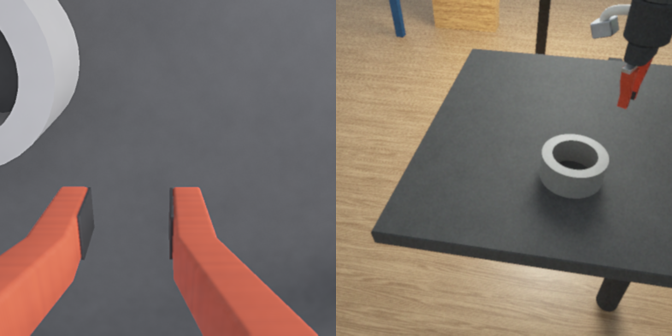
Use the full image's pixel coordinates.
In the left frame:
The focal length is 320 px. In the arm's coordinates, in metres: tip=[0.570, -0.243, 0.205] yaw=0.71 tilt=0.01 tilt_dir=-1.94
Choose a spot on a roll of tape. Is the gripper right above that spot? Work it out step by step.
Roll of tape: at (31, 39)
Where the gripper would land: (148, 104)
Offset right in the picture ~ -0.051 m
Offset up in the picture ~ 0.045 m
Picture right, in the arm's axes = (cos(yaw), sin(yaw)) = (cos(0.71), sin(0.71)) = (0.758, 0.652)
Picture up, in the arm's axes = (-sin(yaw), cos(yaw)) = (-0.652, 0.758)
Move = offset right * picture right + offset up * picture up = -0.051 * (0.758, 0.652) + 0.045 * (-0.652, 0.758) = (-0.068, 0.001) m
Goal = tip + move = (0.570, -0.243) + (-0.068, 0.001) = (0.502, -0.242) m
Distance to move = sqrt((-0.068)**2 + 0.001**2) = 0.068 m
Lined up (within 0.02 m)? 0.068 >= 0.02, so no
